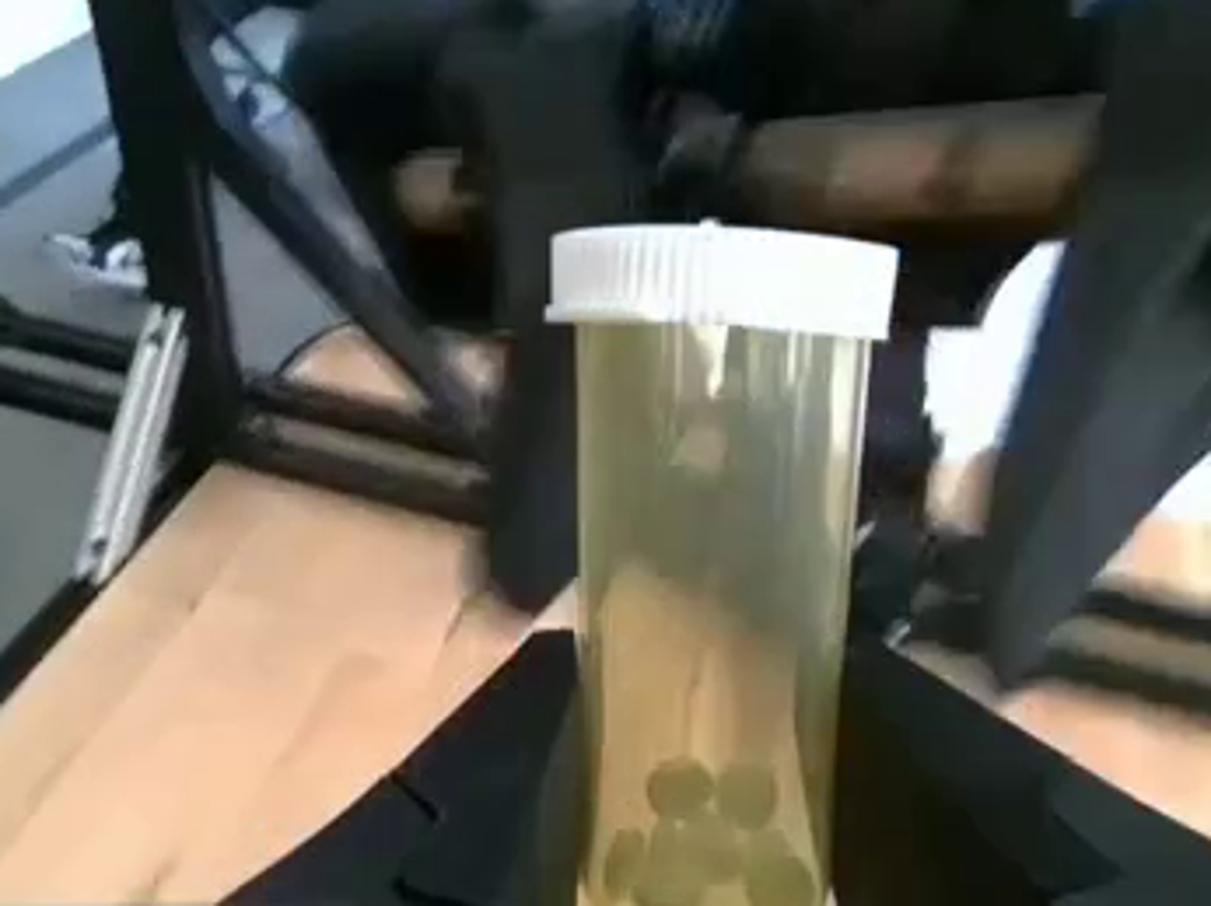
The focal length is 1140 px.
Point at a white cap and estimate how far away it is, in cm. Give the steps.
Location: (771, 281)
Edges: (553, 268), (892, 287)
Apparent size = sqrt((892 - 553)**2 + (287 - 268)**2) = 340 px
Real size ~ 2.7 cm
Distance = focal length * real size / apparent size = 1140 * 2.7 / 340 = 9.1 cm
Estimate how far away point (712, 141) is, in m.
0.158
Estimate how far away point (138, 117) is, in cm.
54.1
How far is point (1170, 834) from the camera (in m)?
0.066
